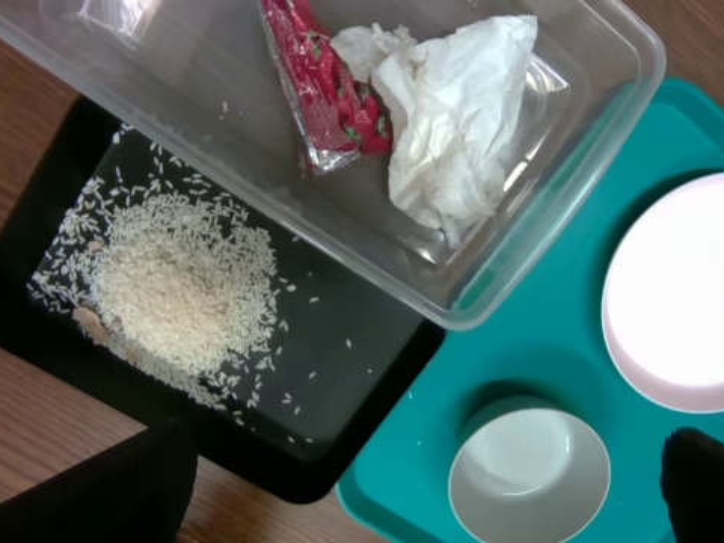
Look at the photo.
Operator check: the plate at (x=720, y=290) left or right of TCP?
Right, judging by the image.

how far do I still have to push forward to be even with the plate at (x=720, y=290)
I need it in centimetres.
26.9 cm from the fingertips.

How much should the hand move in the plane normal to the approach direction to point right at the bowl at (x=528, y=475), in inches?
In the gripper frame, pointing the fingers straight at the bowl at (x=528, y=475) calls for a shift of 3.2 in right and 10.2 in down.

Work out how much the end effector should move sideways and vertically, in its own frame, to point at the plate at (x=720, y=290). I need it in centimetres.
The gripper should go 22.8 cm right and 10.9 cm down.

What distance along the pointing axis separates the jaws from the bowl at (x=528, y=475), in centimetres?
Roughly 22.2 cm ahead of the tips.

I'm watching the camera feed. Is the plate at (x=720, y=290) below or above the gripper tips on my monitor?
In the picture, the plate at (x=720, y=290) is above the gripper tips.

